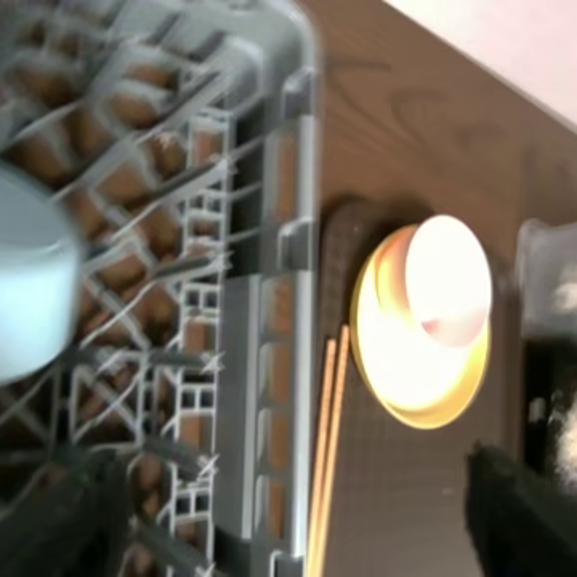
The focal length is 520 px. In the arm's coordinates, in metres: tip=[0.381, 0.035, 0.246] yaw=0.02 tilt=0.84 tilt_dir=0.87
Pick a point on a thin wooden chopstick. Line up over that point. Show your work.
Thin wooden chopstick: at (329, 350)
Going straight down, the gripper lands at: (31, 396)
Error right in the picture: about 0.227 m
Error up in the picture: about 0.031 m
Picture right, in the arm's axes = (cos(yaw), sin(yaw)) = (cos(0.02), sin(0.02)) = (1.000, 0.020)
Picture up, in the arm's axes = (-sin(yaw), cos(yaw)) = (-0.020, 1.000)
Move = error right * picture right + error up * picture up = 0.227 * (1.000, 0.020) + 0.031 * (-0.020, 1.000) = (0.226, 0.036) m
Target = tip + move = (0.381, 0.035) + (0.226, 0.036) = (0.607, 0.071) m
Length of the move = sqrt(0.226^2 + 0.036^2) = 0.229 m
Lined up before the move (within 0.02 m)? 0.229 >= 0.02, so no
